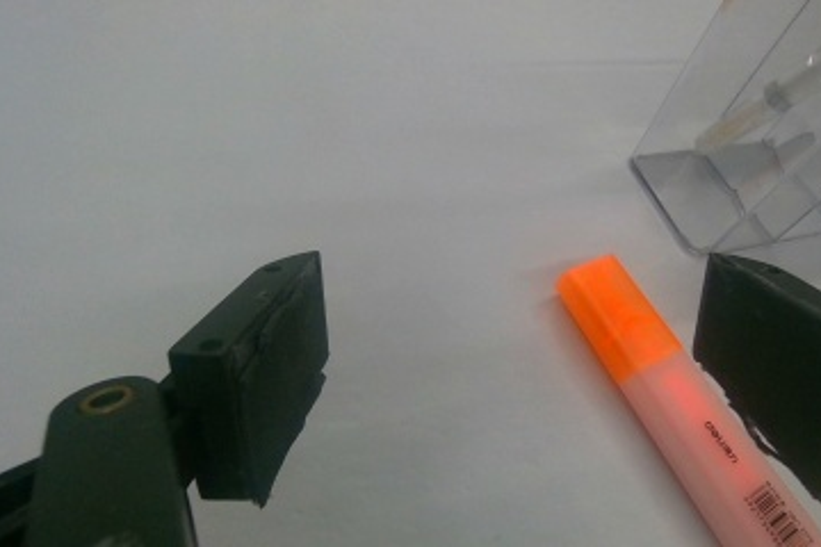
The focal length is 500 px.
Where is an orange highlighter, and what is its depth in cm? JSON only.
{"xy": [753, 516], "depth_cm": 12.9}
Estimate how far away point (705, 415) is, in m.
0.142
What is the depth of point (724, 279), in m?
0.090
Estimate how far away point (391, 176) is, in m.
0.193
